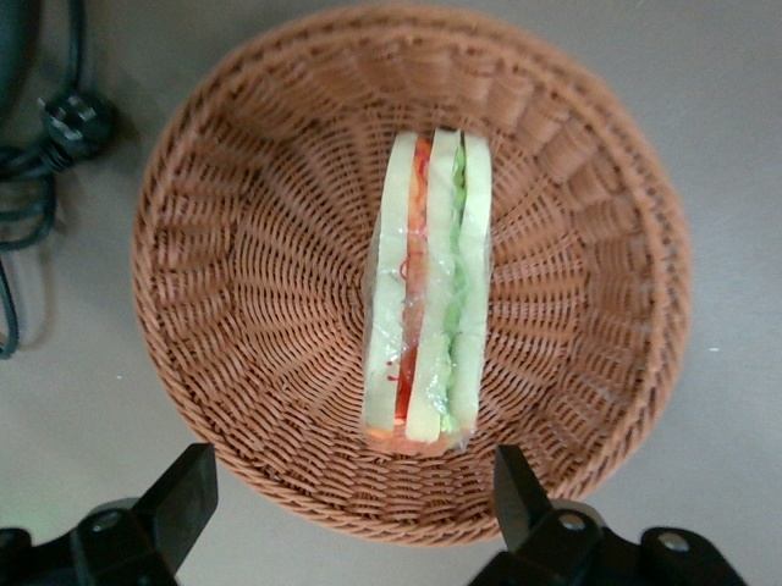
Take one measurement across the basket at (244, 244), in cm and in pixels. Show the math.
True size: about 28.7 cm
Edge pixels: (133, 275), (688, 275)
Apparent size = 688 - 133 = 555 px
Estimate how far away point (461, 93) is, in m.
0.234
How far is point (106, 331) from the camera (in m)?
0.351
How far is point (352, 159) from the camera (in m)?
0.265
